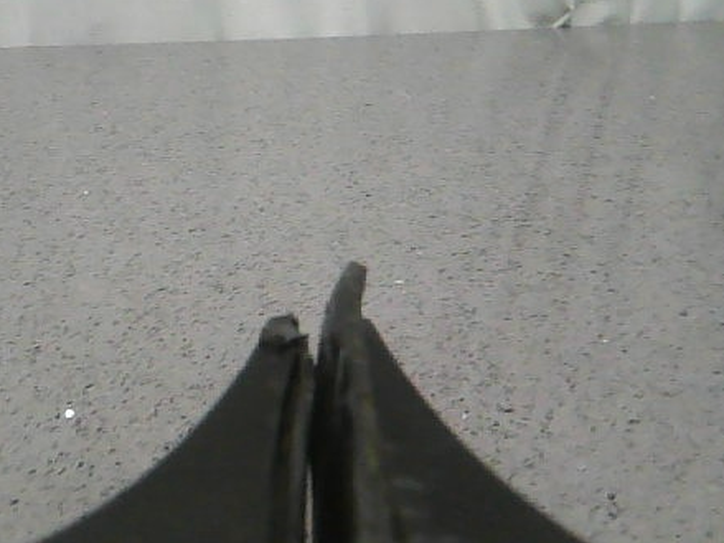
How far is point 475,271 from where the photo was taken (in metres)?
0.412

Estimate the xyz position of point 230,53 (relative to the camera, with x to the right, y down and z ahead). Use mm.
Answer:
(-120, -198, 720)

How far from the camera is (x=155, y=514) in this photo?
6.9 cm

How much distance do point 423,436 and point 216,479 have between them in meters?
0.023

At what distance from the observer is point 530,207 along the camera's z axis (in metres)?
0.469

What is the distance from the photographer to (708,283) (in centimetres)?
40.3

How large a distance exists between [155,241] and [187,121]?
17.6 cm

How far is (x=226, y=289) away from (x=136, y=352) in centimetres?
5.9

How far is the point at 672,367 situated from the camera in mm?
349

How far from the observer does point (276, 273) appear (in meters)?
0.410

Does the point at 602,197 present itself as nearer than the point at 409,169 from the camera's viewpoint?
Yes

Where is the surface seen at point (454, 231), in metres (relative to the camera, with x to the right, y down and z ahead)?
(0.051, -0.022, 0.445)

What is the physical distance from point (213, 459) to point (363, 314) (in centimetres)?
30.0

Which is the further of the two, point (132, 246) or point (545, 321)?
point (132, 246)

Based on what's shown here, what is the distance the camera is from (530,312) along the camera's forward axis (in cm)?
38.2

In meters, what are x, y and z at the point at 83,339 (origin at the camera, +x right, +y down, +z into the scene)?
(-0.125, 0.030, 0.363)

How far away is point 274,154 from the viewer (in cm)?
53.3

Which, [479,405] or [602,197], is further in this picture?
[602,197]

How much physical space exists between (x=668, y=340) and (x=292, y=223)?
201mm

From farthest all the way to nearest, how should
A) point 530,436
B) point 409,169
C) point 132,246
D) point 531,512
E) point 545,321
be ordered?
point 409,169 > point 132,246 > point 545,321 > point 530,436 > point 531,512

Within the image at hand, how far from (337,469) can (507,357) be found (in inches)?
10.49

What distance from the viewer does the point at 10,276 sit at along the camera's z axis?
0.406 metres

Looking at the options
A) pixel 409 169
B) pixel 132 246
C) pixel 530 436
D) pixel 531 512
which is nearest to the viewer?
pixel 531 512
